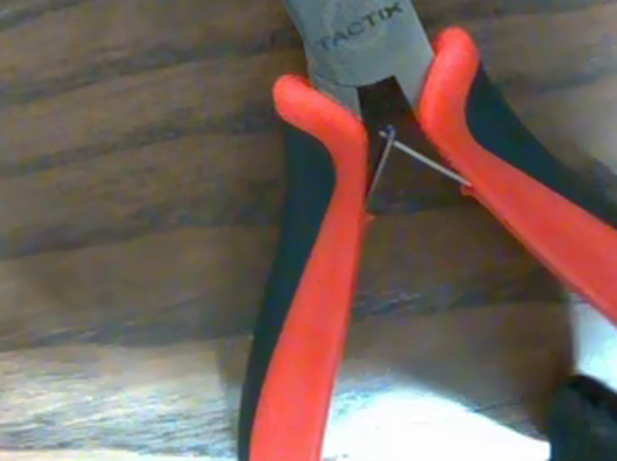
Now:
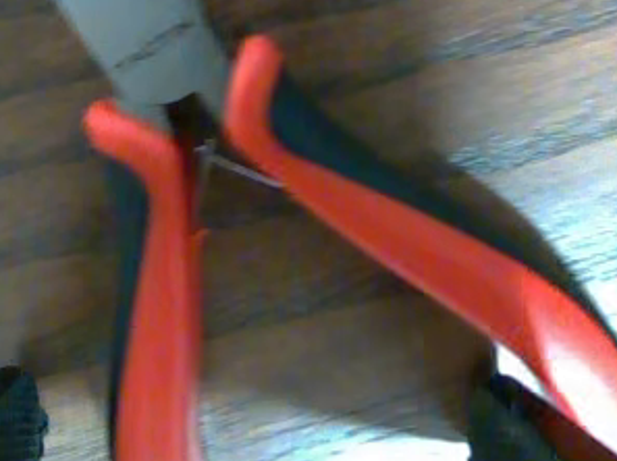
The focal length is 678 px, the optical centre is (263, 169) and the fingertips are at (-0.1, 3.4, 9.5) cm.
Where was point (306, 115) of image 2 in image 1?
[494, 110]
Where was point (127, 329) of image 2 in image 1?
[290, 300]
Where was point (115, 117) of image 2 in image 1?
[308, 93]
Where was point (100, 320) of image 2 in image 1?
[242, 292]
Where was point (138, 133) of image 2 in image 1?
[331, 111]
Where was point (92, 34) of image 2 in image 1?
[301, 7]
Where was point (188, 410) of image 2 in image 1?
[332, 390]
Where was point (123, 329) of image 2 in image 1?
[283, 300]
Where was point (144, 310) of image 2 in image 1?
[309, 283]
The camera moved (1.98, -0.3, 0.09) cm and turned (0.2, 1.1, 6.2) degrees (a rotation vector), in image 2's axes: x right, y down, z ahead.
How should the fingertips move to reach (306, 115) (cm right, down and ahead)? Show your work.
Match in image 1: (494, 110)
Lens distortion: small
Without the rotation = (494, 110) rotated by (-0.2, -1.1, -6.2) degrees = (472, 89)
Disparity in x = 472 - 306 = 166 px
Pixels from centre = 472 - 263 = 209 px
Depth = (focal length * move right - pixels from centre * move ahead) / disparity = (678 * 1.98 - 209 * 0.09) / 166 = (1342.44 - 18.81) / 166 = 1323.63 / 166 = 8.0 cm
Right of the camera = (x - centre x) * depth / focal length = (306 - 263) * 8.0 / 678 = 0.5 cm
Down from the camera = (y - centre y) * depth / focal length = (115 - 169) * 8.0 / 678 = -0.6 cm
From the fingertips = (right, down, depth) - fingertips = (0.5, -0.6, 8.0) - (-0.1, 3.4, 9.5) = (0.6, -4.0, -1.5) cm
Is that point where the fingertips would close? no
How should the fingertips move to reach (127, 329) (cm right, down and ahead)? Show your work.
Match in image 1: (290, 300)
Lens distortion: small
Without the rotation = (290, 300) rotated by (-0.2, -1.1, -6.2) degrees = (291, 299)
Disparity in x = 291 - 127 = 164 px
Pixels from centre = 291 - 263 = 28 px
Depth = (focal length * move right - pixels from centre * move ahead) / disparity = (678 * 1.98 - 28 * 0.09) / 164 = (1342.44 - 2.52) / 164 = 1339.92 / 164 = 8.2 cm
Right of the camera = (x - centre x) * depth / focal length = (127 - 263) * 8.2 / 678 = -1.6 cm
Down from the camera = (y - centre y) * depth / focal length = (329 - 169) * 8.2 / 678 = 1.9 cm
From the fingertips = (right, down, depth) - fingertips = (-1.6, 1.9, 8.2) - (-0.1, 3.4, 9.5) = (-1.5, -1.5, -1.3) cm
Is that point where the fingertips would close? no
